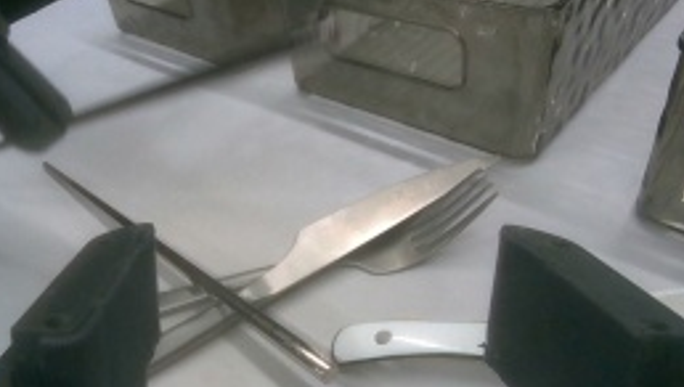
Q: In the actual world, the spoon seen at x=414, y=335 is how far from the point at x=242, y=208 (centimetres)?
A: 11.4 centimetres
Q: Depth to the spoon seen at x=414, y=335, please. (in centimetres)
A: 20.7 centimetres
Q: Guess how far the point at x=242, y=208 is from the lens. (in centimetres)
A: 28.2 centimetres
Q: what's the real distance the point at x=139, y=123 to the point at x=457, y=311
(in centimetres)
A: 23.1 centimetres
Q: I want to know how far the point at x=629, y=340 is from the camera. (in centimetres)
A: 7.1 centimetres
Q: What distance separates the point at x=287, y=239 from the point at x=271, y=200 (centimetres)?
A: 3.0 centimetres
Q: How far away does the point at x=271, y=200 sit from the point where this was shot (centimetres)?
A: 28.4 centimetres
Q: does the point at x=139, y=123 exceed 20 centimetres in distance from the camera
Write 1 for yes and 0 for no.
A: 1
